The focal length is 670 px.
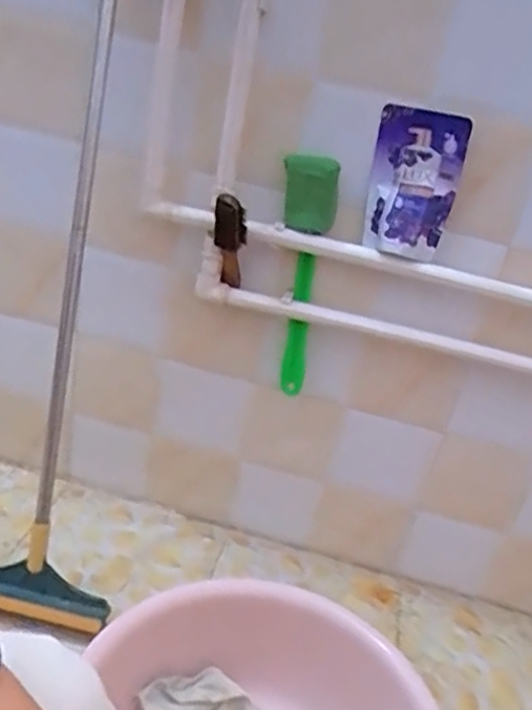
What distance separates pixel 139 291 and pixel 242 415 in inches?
9.67

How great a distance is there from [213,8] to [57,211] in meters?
0.34

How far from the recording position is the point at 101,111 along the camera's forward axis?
2.745ft

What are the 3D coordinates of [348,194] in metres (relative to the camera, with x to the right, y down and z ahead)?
(0.109, -0.211, 0.881)

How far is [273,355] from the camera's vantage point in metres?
0.97

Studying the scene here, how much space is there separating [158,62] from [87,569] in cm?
70.9

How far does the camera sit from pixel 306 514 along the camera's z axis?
3.673 feet

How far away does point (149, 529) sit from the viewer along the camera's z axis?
110.8cm

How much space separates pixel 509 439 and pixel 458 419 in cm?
7.9

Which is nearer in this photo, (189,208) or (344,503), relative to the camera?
(189,208)

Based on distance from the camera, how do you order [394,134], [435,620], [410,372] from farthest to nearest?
[435,620] > [410,372] > [394,134]

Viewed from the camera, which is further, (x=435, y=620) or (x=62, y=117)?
(x=435, y=620)

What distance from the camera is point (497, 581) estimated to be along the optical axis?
107.3cm

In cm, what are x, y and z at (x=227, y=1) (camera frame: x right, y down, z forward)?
(-4.6, -41.5, 78.9)

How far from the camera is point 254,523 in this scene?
1.14 meters

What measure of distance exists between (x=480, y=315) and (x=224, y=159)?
39.6cm

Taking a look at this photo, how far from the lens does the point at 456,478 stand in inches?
40.46

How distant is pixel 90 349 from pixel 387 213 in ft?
1.71

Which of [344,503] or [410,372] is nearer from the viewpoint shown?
[410,372]

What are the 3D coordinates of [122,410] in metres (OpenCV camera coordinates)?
(-0.238, 0.091, 1.118)

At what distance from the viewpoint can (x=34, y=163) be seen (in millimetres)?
915

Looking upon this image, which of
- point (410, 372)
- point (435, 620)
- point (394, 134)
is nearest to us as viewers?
point (394, 134)

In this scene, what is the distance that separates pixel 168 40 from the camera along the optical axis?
81.3 centimetres
